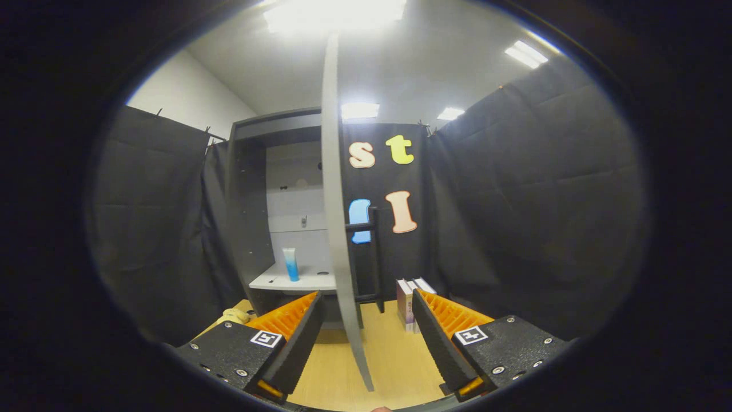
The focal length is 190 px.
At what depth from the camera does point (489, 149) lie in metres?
0.83

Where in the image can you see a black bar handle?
(374, 257)

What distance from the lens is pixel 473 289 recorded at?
2.898 ft

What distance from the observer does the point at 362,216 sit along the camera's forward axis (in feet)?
4.07

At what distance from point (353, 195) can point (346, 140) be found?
49.4 centimetres

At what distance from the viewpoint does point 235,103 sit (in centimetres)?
157.9

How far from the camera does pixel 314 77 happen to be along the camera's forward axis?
1.70m

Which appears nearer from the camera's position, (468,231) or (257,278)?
(257,278)

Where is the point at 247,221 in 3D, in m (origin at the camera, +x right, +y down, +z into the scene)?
(-0.433, 0.031, 0.559)

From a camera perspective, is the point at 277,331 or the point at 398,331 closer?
the point at 277,331

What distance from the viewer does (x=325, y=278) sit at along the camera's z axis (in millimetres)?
568

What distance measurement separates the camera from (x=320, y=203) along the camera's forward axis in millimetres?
779

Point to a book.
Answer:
[407, 303]

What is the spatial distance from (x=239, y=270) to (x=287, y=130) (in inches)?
20.94

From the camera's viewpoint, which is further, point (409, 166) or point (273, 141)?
point (409, 166)

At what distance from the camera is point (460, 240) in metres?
1.04

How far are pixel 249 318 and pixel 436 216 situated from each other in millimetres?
1315

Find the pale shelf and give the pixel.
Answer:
[302, 284]

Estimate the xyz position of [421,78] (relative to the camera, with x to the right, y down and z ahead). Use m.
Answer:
(0.680, -2.100, 1.816)

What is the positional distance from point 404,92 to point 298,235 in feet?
8.96

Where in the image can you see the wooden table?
(394, 360)

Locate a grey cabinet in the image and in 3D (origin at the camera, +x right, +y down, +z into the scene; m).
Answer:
(249, 189), at (-0.450, -0.103, 0.583)
